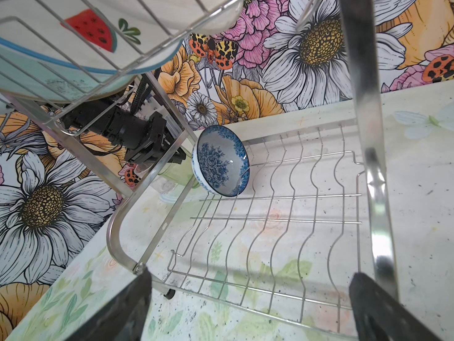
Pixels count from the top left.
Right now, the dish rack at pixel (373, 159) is 10 centimetres from the gripper tips.
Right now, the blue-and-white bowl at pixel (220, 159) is 32 centimetres from the gripper tips.
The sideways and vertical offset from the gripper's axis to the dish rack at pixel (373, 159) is 8 centimetres right and 3 centimetres up.
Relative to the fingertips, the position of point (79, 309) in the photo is lower.
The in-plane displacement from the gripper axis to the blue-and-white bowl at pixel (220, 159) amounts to 5 centimetres left and 8 centimetres down.
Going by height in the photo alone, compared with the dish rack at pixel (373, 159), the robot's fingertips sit lower.
